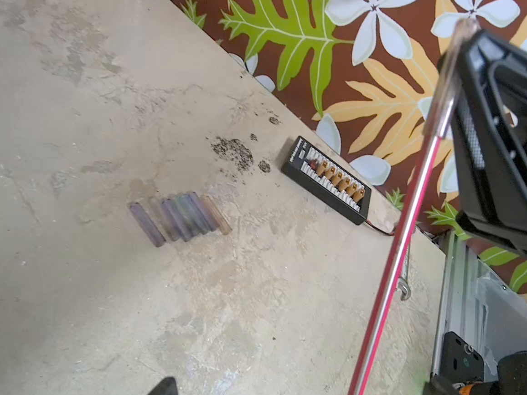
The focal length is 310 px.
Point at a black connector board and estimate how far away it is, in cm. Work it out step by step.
Location: (326, 184)
Opposite edges: (289, 152), (369, 208)
Size in pixels = √((369 − 289)² + (208 − 152)²) = 98 px
Physical size ≈ 14.2 cm
Depth = focal length × physical size ÷ size in pixels = 310 × 14.2 ÷ 98 = 44.9 cm
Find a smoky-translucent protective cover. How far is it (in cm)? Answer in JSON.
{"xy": [449, 74], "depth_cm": 13.4}
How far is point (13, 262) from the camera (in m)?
0.238
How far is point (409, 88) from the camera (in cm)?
47.8
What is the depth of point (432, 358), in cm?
41.7
